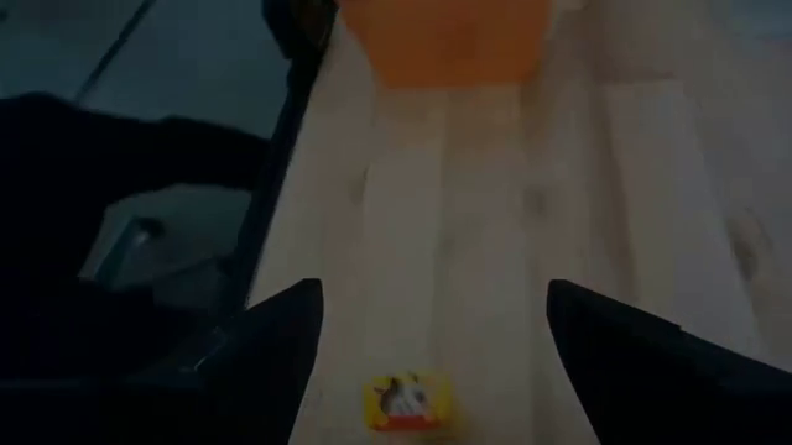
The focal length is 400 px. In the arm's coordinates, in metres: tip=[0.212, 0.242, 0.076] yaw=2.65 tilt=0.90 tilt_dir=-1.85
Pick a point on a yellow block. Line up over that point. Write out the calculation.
Yellow block: at (406, 402)
Going straight down, the gripper lands at: (471, 358)
Gap right in the image: about -0.012 m
Gap up in the image: about -0.026 m
Image right, in the arm's axes = (cos(yaw), sin(yaw)) = (cos(2.65), sin(2.65)) = (-0.882, 0.472)
Image up, in the arm's axes = (-sin(yaw), cos(yaw)) = (-0.472, -0.882)
Move = gap right * image right + gap up * image up = -0.012 * (-0.882, 0.472) + (-0.026) * (-0.472, -0.882) = (0.023, 0.017) m
Goal = tip + move = (0.212, 0.242) + (0.023, 0.017) = (0.235, 0.259) m
Length of the move = sqrt(0.023^2 + 0.017^2) = 0.029 m
Already lined up (within 0.02 m)? 0.029 >= 0.02, so no
